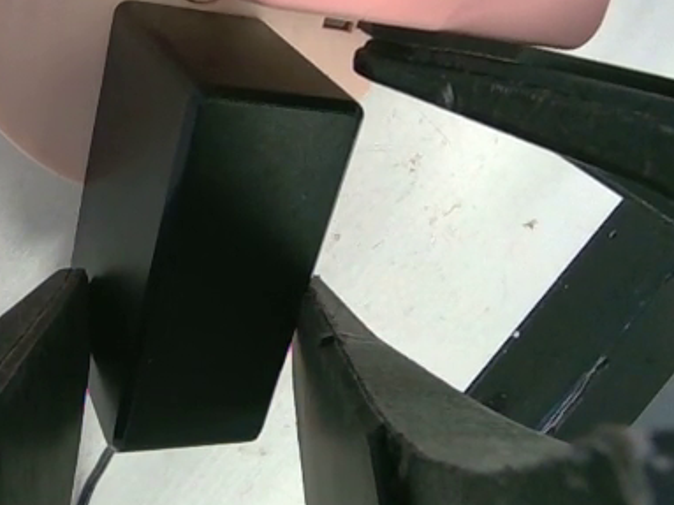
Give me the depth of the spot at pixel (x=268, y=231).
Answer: 0.120 m
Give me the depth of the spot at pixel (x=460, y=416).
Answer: 0.084 m
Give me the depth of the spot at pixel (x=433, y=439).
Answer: 0.075 m
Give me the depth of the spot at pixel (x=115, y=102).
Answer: 0.129 m
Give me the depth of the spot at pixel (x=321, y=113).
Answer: 0.113 m
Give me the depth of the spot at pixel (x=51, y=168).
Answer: 0.139 m
